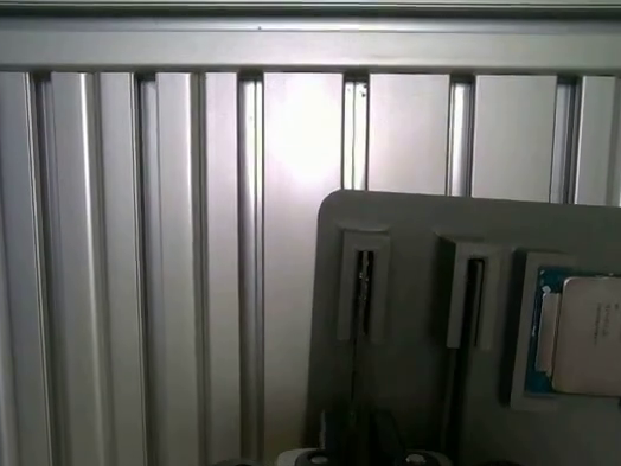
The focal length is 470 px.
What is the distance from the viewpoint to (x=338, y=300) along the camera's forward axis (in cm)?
17.0

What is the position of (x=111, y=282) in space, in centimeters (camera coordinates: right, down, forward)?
(-7.7, 1.9, 18.2)

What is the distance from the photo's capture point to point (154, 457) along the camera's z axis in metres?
0.186

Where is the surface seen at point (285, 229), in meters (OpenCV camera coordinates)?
(-0.010, -0.001, 0.177)

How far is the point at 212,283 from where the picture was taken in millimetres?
180

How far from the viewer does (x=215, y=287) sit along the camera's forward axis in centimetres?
18.1

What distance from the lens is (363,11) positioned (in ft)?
0.561

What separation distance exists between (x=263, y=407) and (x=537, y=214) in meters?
0.127

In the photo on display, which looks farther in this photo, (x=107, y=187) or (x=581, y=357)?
(x=107, y=187)

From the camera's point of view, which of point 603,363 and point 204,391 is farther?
point 204,391

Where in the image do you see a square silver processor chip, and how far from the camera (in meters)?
(606, 337), 0.154 meters

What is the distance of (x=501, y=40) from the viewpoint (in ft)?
0.554

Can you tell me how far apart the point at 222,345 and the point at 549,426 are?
0.420ft

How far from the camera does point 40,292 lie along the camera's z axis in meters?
0.183

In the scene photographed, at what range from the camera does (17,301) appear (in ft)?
0.602

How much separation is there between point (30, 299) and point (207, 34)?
12.3 cm

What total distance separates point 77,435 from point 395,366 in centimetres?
13.1
